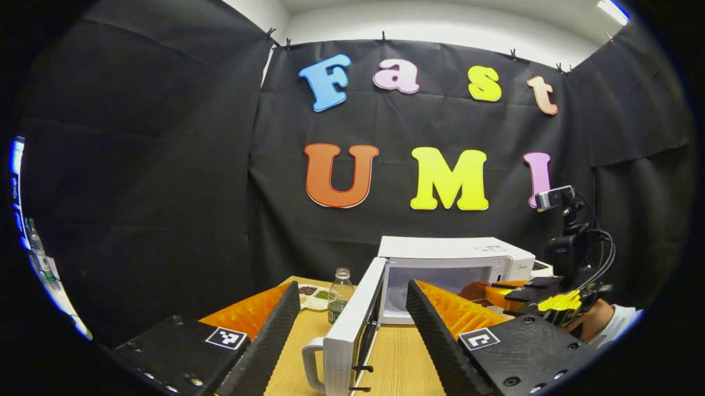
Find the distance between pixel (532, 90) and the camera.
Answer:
About 80.6 centimetres from the camera.
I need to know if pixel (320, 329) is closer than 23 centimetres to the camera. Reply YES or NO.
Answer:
NO
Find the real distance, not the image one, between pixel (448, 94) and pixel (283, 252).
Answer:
Somewhere around 109.9 centimetres.
